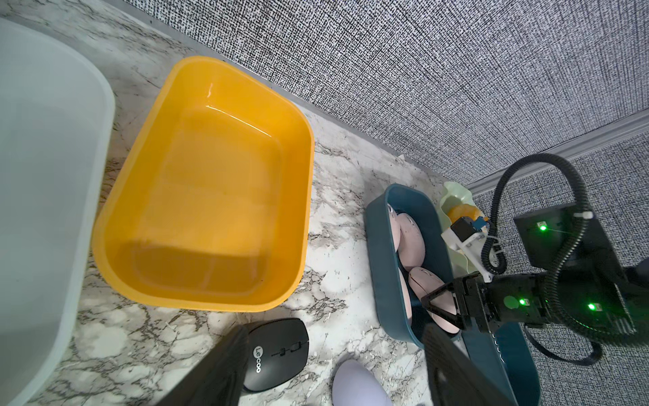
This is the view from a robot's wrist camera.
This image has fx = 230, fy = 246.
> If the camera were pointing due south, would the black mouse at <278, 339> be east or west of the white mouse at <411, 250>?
East.
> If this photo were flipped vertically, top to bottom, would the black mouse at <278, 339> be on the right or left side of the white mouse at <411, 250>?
Left.
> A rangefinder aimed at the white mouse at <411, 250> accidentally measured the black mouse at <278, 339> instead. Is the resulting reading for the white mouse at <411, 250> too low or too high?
Too low.
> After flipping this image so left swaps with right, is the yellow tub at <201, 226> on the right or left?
Right.
